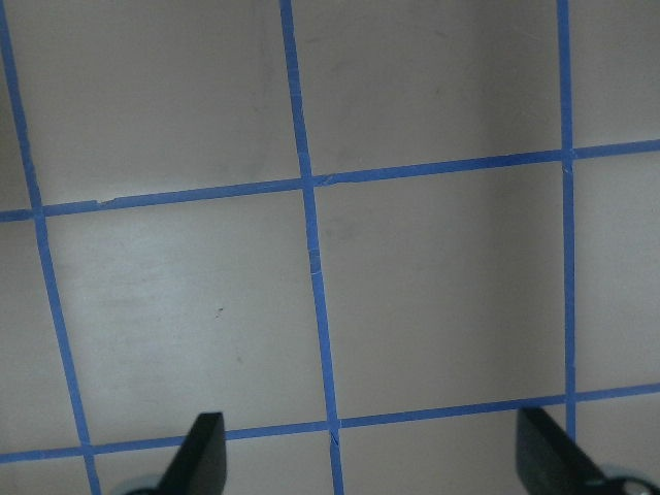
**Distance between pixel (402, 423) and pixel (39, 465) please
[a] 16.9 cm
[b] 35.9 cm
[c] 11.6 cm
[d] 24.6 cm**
b

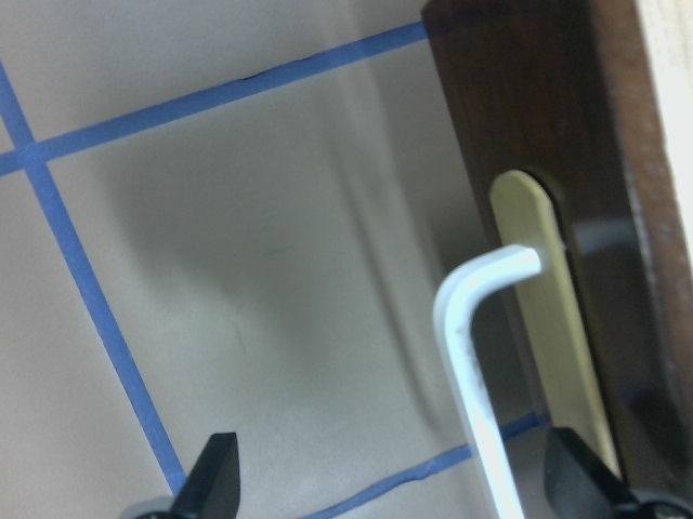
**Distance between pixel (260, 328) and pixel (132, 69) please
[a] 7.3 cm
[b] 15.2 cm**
b

